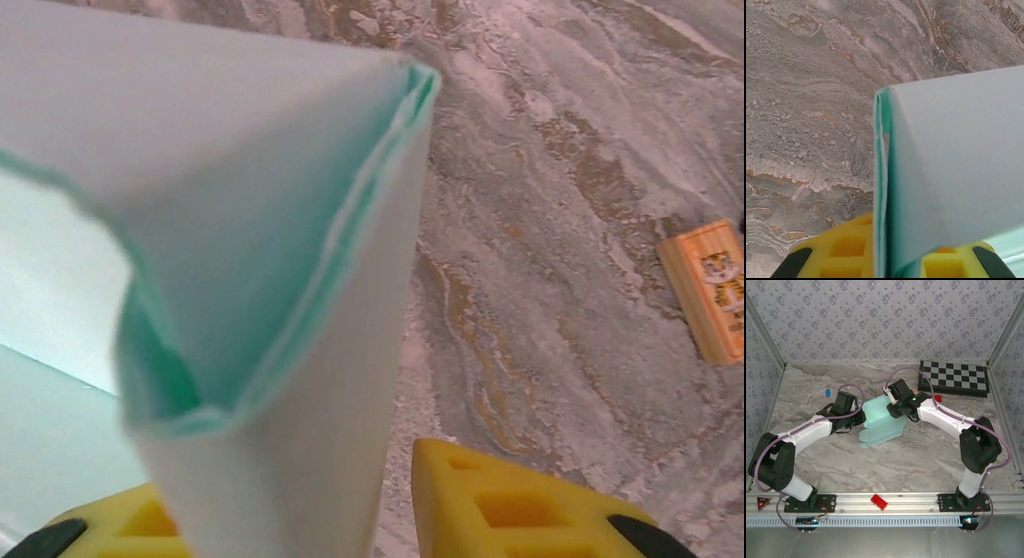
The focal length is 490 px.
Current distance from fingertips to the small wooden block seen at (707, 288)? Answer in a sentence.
The distance from the fingertips to the small wooden block seen at (707, 288) is 20.4 centimeters.
